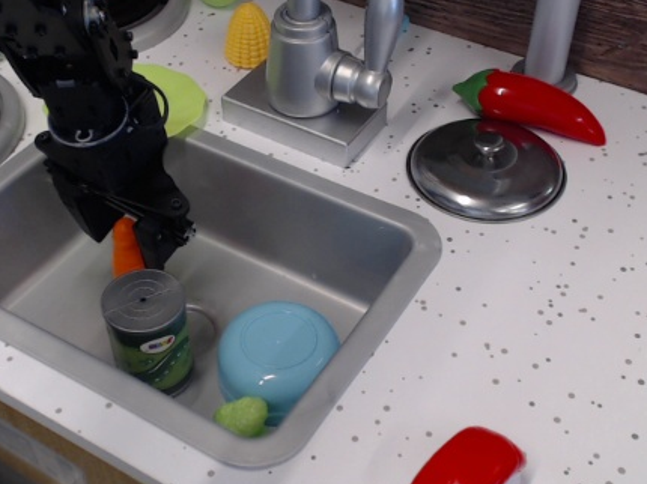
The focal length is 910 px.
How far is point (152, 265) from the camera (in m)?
0.525
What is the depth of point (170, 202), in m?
0.479
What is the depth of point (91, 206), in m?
0.534
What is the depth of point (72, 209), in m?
0.526
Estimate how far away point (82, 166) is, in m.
0.479
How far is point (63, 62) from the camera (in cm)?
42.7
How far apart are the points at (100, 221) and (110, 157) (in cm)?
9.6
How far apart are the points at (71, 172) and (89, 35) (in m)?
0.132
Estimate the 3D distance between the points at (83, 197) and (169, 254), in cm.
5.8
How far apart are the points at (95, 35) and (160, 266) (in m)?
0.164
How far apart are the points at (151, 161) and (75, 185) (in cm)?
5.0
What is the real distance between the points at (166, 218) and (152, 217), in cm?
0.7
